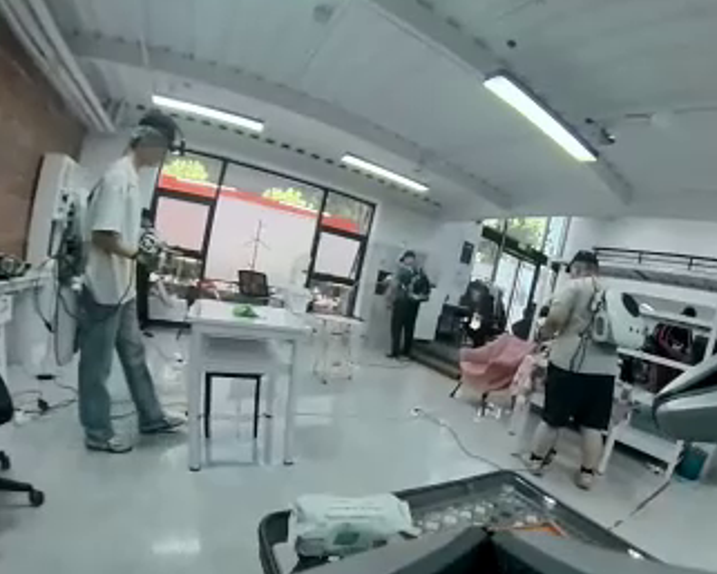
Am I right that the surface at (434, 139) is closer to the camera than the packet at (351, 521), or not? (yes/no) -> No.
Answer this for the image: the surface at (684, 141) closer to the camera than the surface at (313, 92)? (yes/no) -> Yes.
What's the distance to the surface at (280, 490) from the camera position? -> 1.60 meters.
What's the z-distance of the surface at (434, 106) from the camera? -> 3.23 meters.
Which one is less deep in the scene, the surface at (543, 148) or the surface at (240, 115)? -> The surface at (543, 148).
